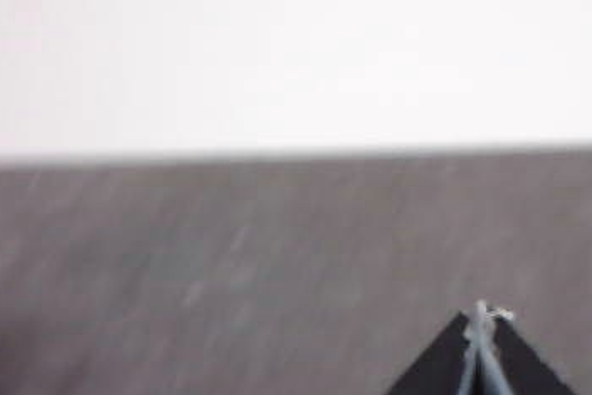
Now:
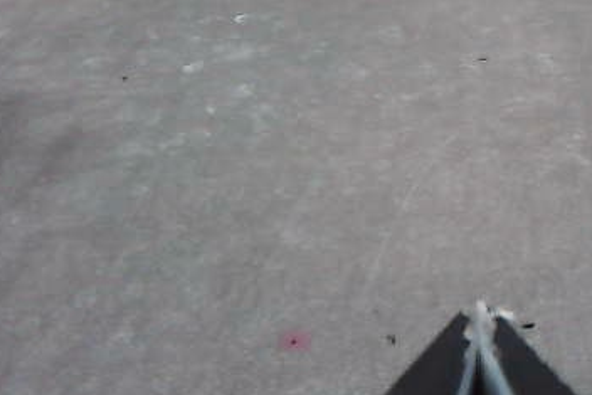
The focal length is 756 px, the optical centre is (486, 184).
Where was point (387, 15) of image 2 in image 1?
[377, 236]
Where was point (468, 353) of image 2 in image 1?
on the gripper
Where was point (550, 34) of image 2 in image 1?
[526, 259]
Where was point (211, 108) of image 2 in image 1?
[211, 335]
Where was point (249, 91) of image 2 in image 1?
[248, 317]
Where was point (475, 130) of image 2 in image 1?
hidden
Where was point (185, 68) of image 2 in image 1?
[188, 290]
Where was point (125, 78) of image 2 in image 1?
[131, 301]
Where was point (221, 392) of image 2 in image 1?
out of view
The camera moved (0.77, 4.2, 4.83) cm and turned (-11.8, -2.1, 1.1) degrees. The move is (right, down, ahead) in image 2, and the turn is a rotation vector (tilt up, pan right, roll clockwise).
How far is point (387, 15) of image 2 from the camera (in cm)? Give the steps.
In image 1: (377, 236)
Lens distortion: small
Corrected for the turn = (377, 236) rotated by (11.8, 2.1, -1.1) degrees = (404, 82)
Disparity in y = 82 − 15 = 67 px
Pixels from centre = 82 − 184 = -102 px
Depth = (focal length × move down − pixels from centre × move ahead) / disparity = (756 × 4.2 − (-102) × 4.83) / 67 = (3175.2 − (-492.66)) / 67 = 3667.86 / 67 = 54.7 cm
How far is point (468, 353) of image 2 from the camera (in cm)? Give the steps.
In image 1: it moves with the camera, so can't triangulate
Depth by eye ≈ 11.0 cm
